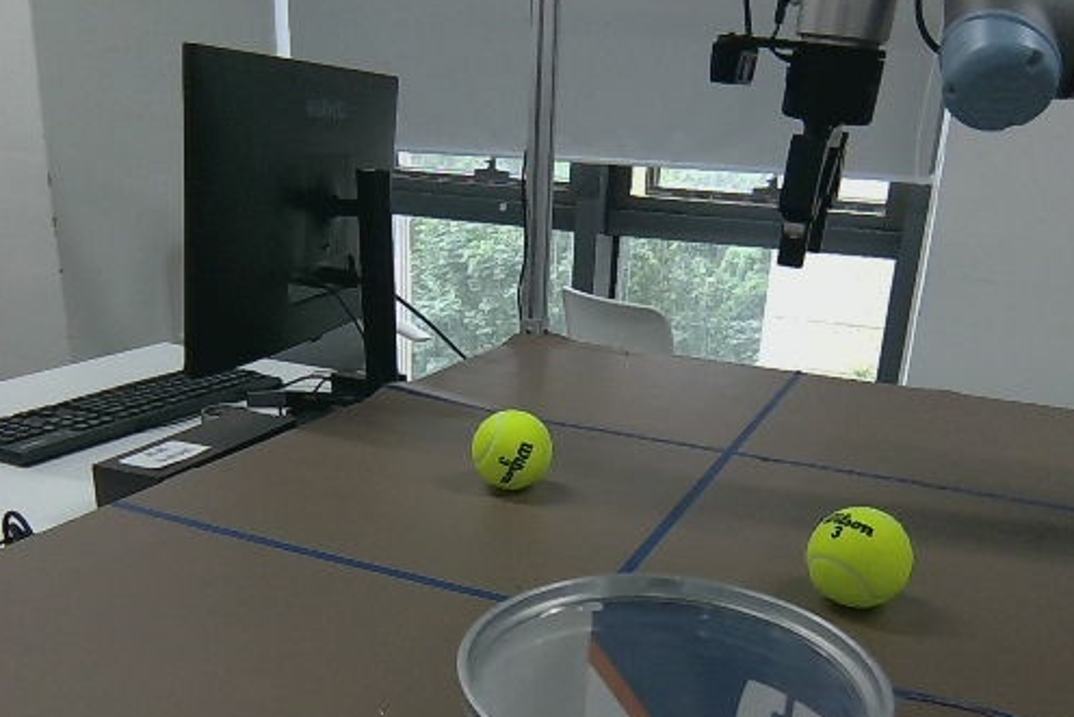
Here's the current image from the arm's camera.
Prompt: What's the range from the camera to the ball near (860, 544) in inches? Digits only.
Response: 25.7

Prompt: To pick up the ball near (860, 544), how wide is it across in inches? Digits only.
Response: 2.7

